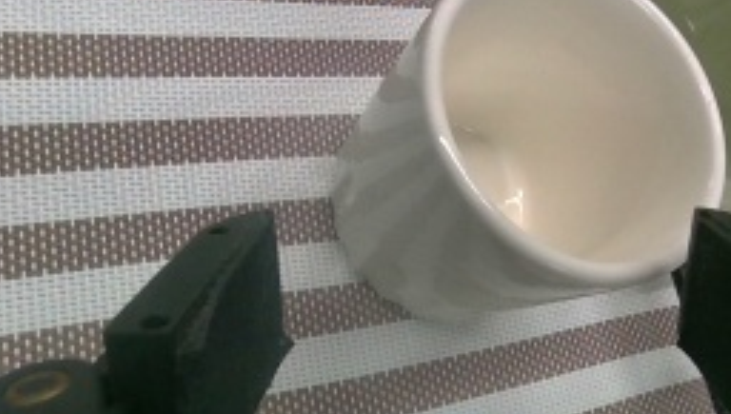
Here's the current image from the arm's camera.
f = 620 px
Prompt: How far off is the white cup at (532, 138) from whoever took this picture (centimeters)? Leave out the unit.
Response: 16

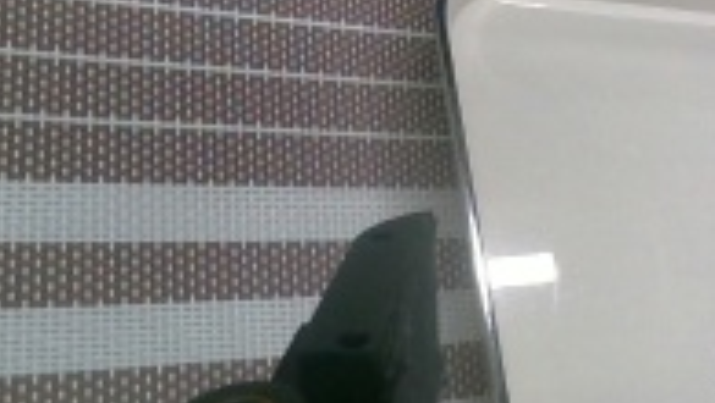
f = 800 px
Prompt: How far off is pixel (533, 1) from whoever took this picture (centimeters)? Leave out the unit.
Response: 20

